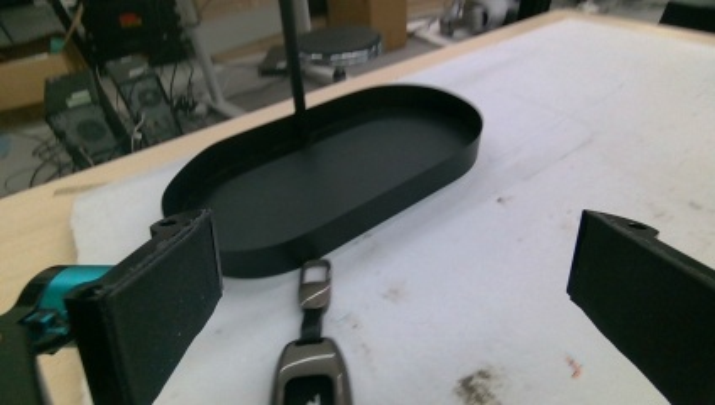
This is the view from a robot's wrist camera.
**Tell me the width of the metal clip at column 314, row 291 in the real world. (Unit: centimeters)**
1.9 cm

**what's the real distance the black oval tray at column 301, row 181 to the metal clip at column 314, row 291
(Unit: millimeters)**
127 mm

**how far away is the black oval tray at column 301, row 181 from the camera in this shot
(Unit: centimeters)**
33.8 cm

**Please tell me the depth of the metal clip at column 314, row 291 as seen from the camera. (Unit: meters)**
0.240 m

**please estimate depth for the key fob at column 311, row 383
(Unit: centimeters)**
18.5 cm

